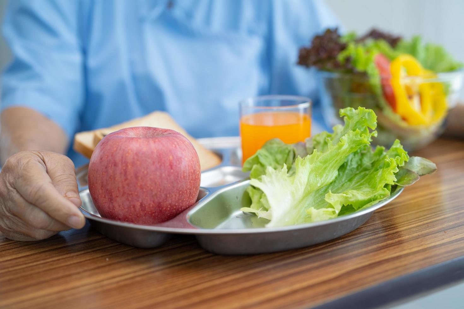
- More than 60 mm wide: is that true of the red apple?
- Yep
- From this vantage point, how far off is the bread slice at <148, 120> in mm?
- 618 mm from the camera.
- What's the overall length of the yellow bell pepper slice at <416, 92> in mm?
- 79 mm, roughly.
